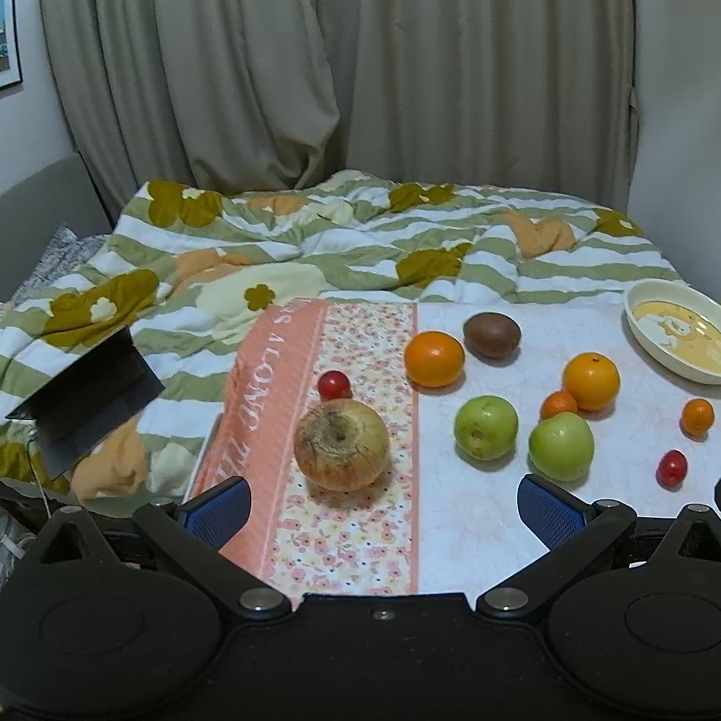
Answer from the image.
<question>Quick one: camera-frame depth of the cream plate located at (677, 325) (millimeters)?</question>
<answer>453</answer>
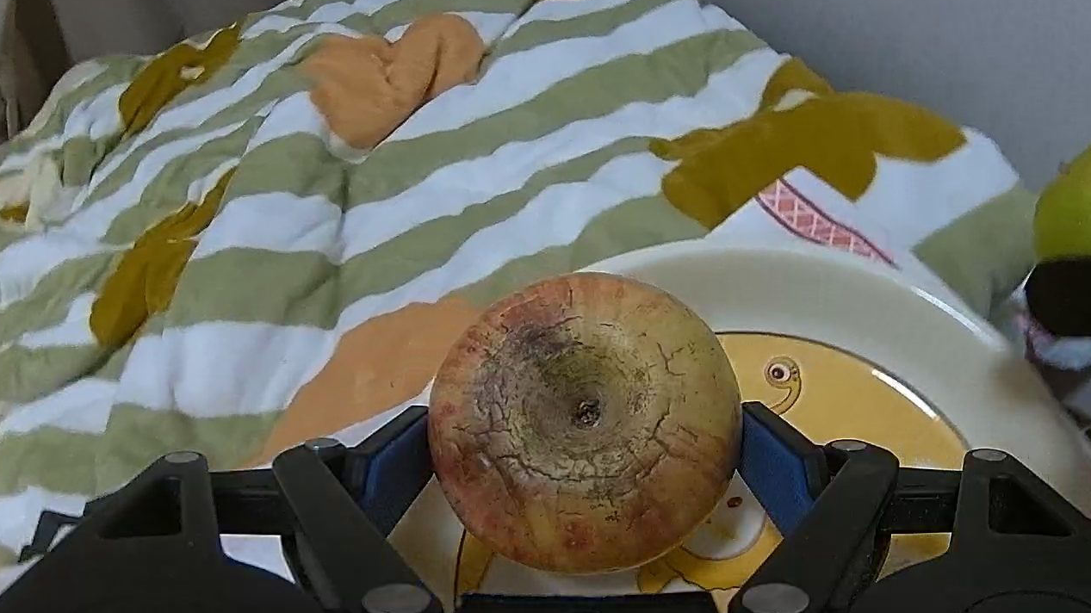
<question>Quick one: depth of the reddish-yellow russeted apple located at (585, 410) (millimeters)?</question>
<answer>126</answer>
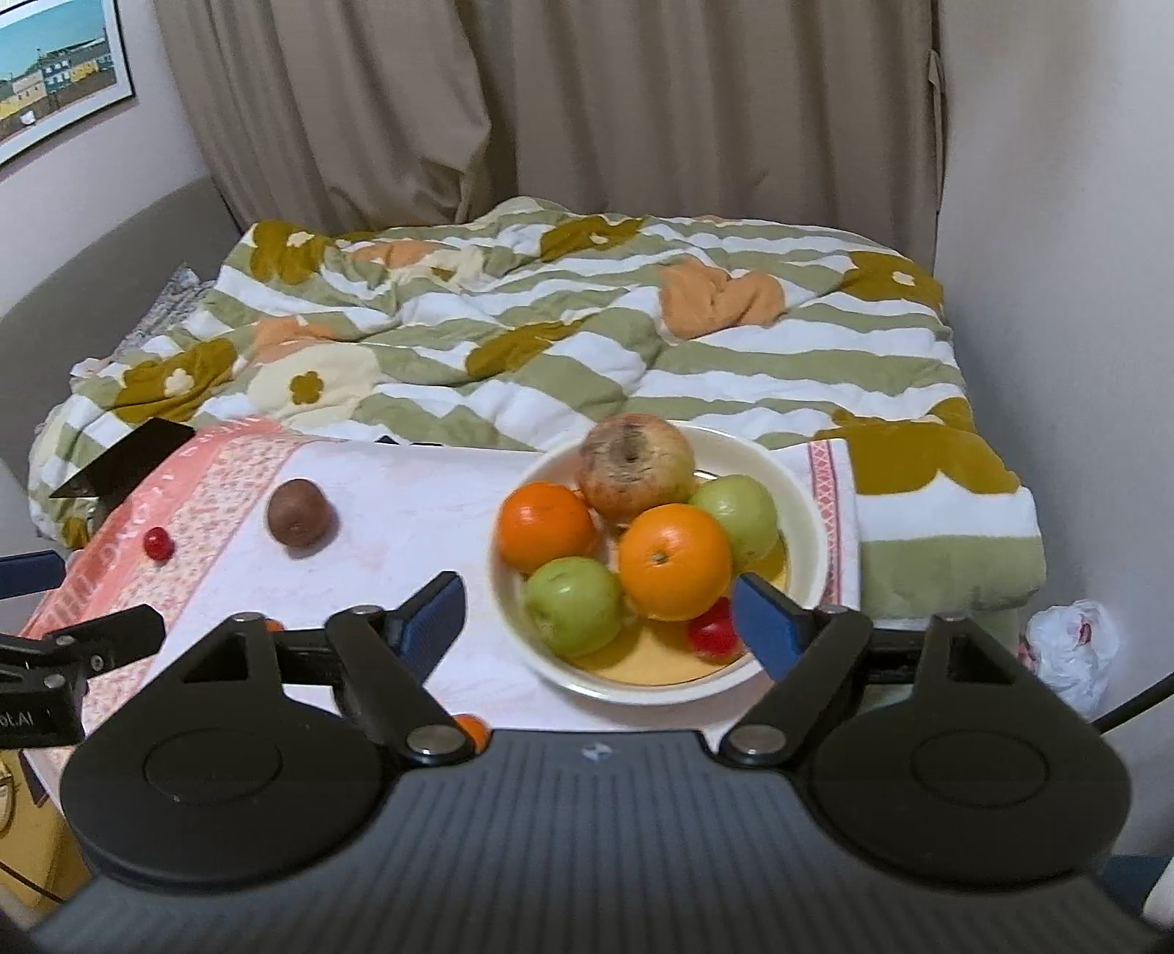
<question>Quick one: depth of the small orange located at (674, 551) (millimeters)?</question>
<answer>254</answer>
